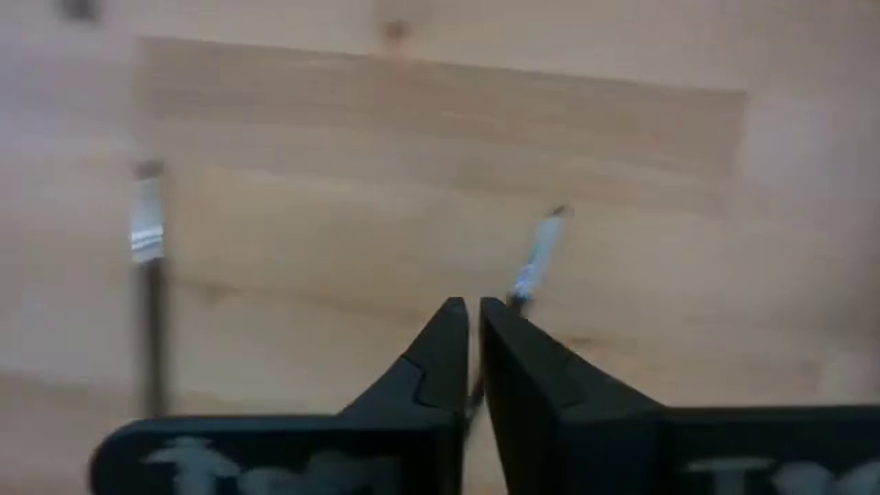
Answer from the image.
[request] Does the photo show a thin brush?
[reply] Yep.
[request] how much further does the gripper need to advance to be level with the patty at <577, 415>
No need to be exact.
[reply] I can't tell, because I don't see any patty.
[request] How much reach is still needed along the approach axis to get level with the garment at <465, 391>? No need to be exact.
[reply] The camera can't see the garment from here.
